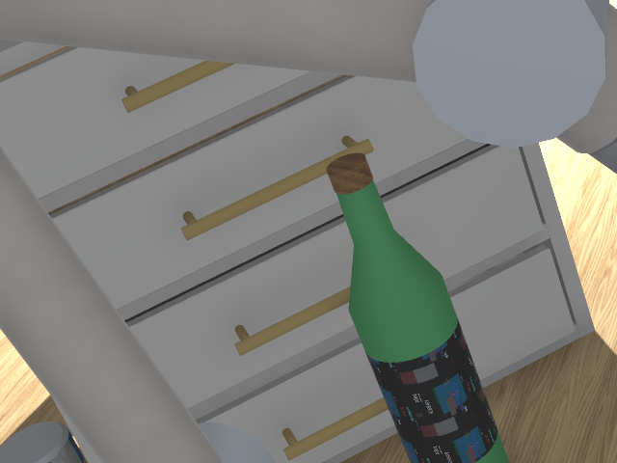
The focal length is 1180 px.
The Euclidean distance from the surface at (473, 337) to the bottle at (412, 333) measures 184 mm.
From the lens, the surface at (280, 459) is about 1018 mm away.
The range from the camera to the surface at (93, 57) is 856 mm.
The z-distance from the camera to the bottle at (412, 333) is 868 mm.
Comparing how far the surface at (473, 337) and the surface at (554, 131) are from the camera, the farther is the surface at (473, 337).
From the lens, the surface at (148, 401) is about 828 mm away.
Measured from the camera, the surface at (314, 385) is 1004 mm away.
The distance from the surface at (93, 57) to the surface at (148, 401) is 252 mm.
